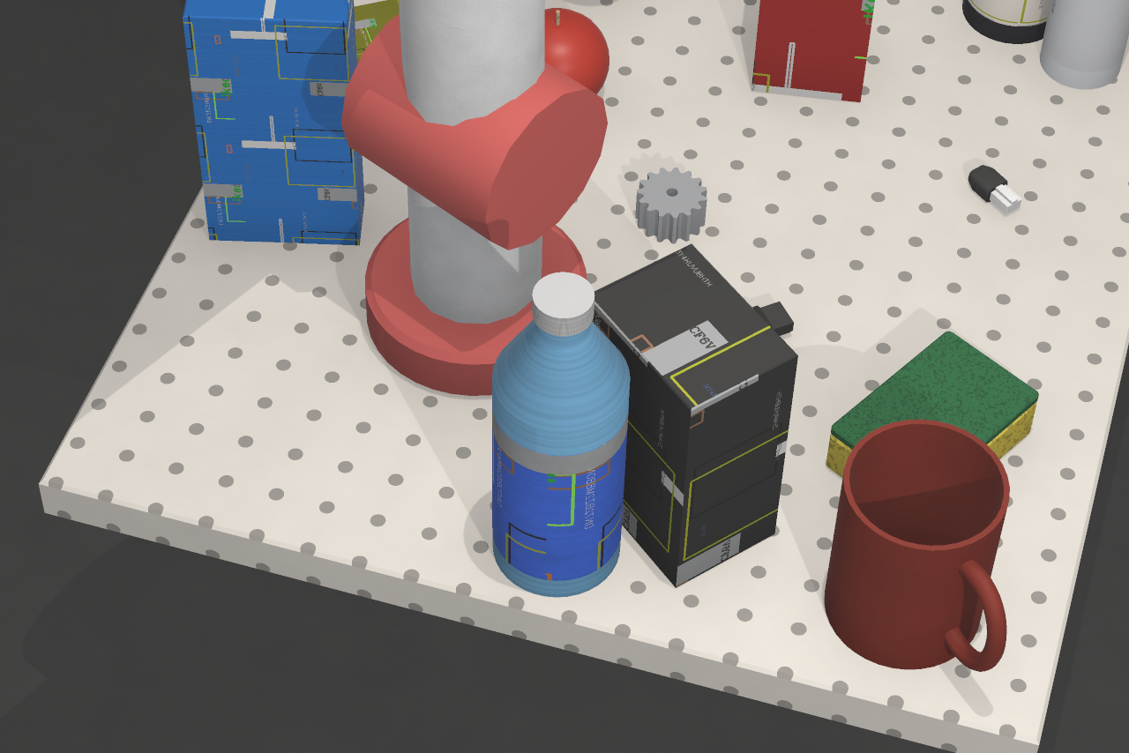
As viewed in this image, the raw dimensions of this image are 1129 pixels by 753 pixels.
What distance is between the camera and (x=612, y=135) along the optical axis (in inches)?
64.68

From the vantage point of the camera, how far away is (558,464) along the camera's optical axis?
1.331m

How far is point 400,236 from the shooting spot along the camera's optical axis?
5.041ft

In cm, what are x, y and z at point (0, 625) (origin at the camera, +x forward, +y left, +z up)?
(232.1, 48.9, -21.6)

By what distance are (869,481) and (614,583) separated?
147 millimetres

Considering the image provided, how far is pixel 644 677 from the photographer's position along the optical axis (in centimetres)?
229.9

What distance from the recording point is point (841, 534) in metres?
1.355

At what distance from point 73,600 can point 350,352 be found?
2.936 ft

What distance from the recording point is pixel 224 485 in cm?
146.2

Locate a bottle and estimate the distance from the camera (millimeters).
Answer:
(559, 445), 1320 millimeters

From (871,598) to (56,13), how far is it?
66.88 inches

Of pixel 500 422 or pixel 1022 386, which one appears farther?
pixel 1022 386

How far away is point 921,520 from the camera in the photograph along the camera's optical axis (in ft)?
4.673

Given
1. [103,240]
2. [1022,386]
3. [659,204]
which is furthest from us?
[103,240]

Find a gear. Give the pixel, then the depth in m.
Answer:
(671, 205), 1.575 m

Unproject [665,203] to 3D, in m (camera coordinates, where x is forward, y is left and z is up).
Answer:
(1.575, -0.059, 0.102)

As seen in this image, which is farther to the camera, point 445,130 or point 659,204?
point 659,204

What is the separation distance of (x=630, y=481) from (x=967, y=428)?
190 millimetres

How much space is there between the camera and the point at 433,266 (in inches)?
57.86
